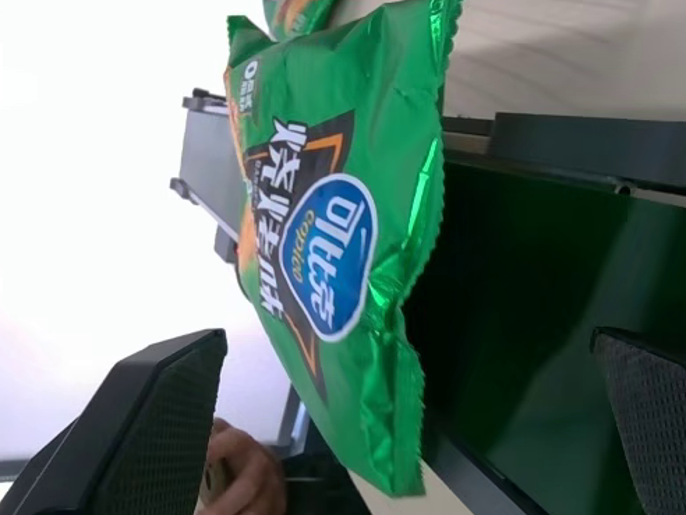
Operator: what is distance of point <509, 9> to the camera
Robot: 27.2 cm
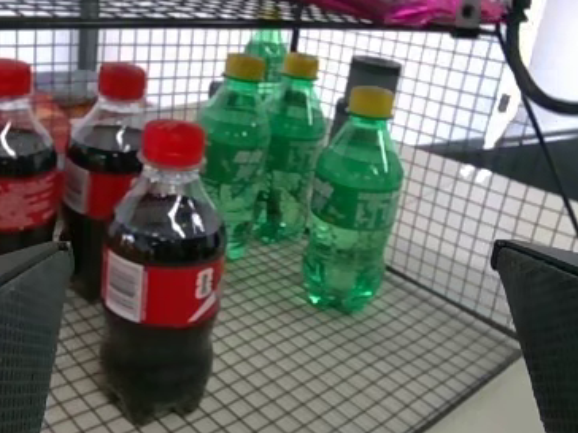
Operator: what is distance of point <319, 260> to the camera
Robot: 44.1 cm
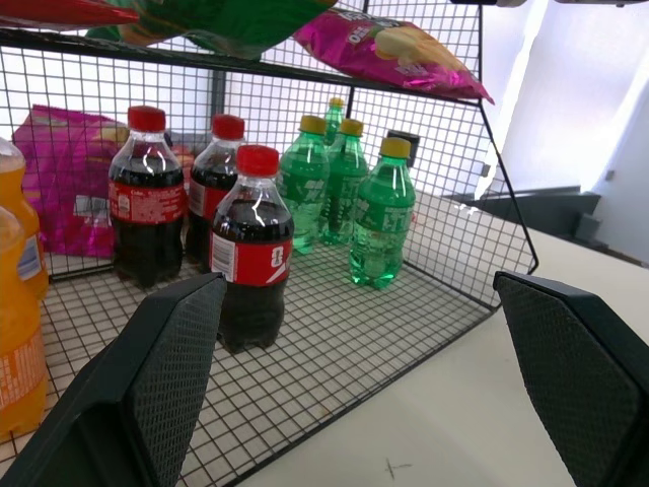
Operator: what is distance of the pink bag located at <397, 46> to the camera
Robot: 34.2 cm
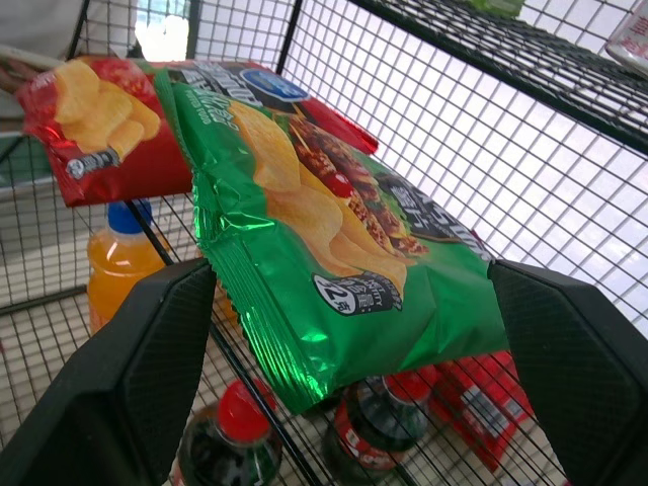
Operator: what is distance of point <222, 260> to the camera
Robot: 9.1 cm
